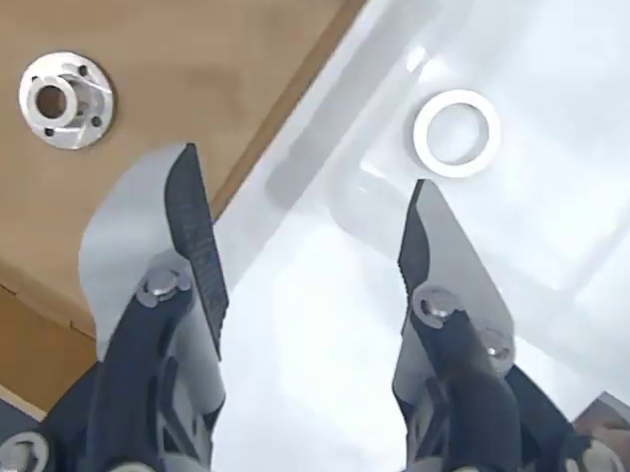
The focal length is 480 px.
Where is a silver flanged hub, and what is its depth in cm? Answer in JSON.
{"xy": [68, 98], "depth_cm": 27.2}
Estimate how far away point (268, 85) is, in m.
0.278
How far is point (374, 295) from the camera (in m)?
0.307
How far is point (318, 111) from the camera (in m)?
0.283
